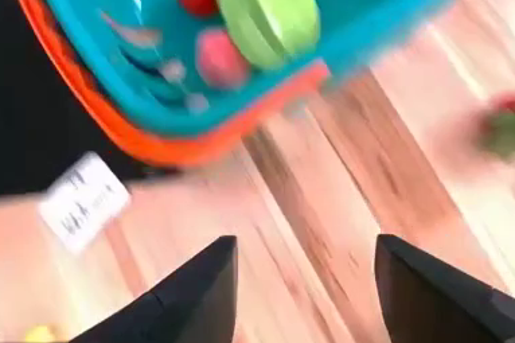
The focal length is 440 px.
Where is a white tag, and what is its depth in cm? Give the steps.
Pixel: (88, 198)
Edges: (54, 230), (112, 172)
Apparent span = √((112 − 54)² + (230 − 172)²) = 82 px
True span ≈ 4.9 cm
Distance = focal length × true span ÷ apparent span = 440 × 4.9 ÷ 82 = 26.3 cm
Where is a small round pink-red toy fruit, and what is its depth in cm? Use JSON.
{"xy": [222, 63], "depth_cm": 24.8}
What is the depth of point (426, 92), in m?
0.258
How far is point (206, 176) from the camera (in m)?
0.259
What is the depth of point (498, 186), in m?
0.247
